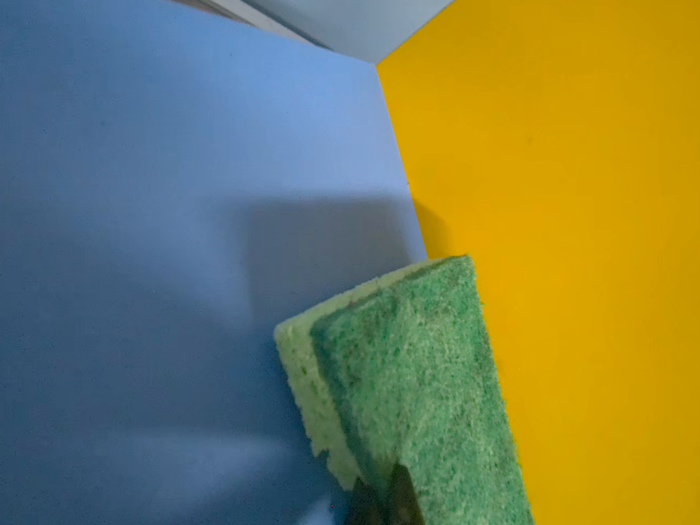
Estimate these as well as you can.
- the surface at [303, 507] depth estimate (millimeters): 95
- real distance the surface at [303, 507] to the surface at [641, 360] (millimeters): 106
- sensor-to-surface at [326, 415] distance (millimeters): 85
- the surface at [326, 415]–the surface at [590, 141] distance (millimeters): 104
- the surface at [590, 141] depth value (millimeters): 104
- camera depth of the surface at [188, 346] (millimeters): 85
- the surface at [641, 360] z-depth (millimeters): 103
